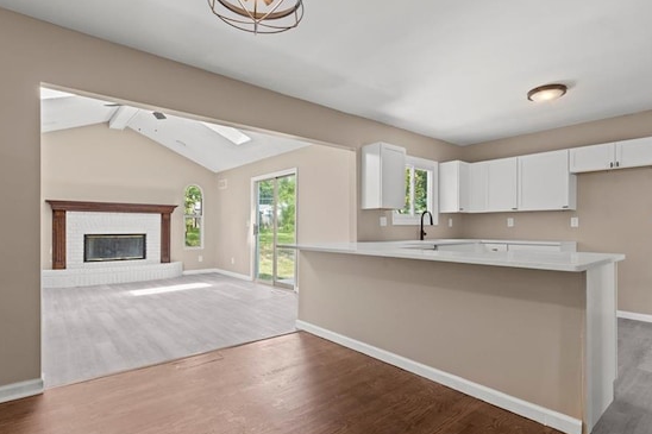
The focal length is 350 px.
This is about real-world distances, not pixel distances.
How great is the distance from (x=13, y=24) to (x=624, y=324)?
6196mm

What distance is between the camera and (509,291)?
7.01 ft

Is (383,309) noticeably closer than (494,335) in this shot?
No

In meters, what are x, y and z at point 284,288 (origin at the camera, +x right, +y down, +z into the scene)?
(-0.74, 1.32, 6.45)

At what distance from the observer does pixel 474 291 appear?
2315mm

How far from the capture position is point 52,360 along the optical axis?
295 cm

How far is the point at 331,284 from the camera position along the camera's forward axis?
3.49 m

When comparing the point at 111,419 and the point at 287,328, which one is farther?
the point at 287,328

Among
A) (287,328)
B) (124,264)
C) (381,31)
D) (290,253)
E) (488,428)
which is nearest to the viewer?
(488,428)

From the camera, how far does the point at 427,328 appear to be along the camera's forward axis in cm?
259

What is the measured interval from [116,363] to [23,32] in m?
2.48

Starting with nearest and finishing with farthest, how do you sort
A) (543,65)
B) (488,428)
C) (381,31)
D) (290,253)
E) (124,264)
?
(488,428) → (381,31) → (543,65) → (290,253) → (124,264)

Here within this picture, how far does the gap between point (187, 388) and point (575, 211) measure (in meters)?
4.96

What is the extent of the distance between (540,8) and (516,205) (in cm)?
322

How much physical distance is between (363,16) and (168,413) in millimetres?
2787

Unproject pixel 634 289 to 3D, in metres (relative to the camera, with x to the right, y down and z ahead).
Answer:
(3.72, 0.88, 4.09)

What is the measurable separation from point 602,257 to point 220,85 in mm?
3224

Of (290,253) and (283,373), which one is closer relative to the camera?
(283,373)

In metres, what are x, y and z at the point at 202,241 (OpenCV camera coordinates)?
(-3.05, 0.64, 8.88)

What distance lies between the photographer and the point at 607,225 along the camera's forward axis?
14.1 ft

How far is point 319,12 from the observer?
2340 mm

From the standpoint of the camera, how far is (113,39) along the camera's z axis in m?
2.74

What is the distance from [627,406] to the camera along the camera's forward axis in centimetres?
211
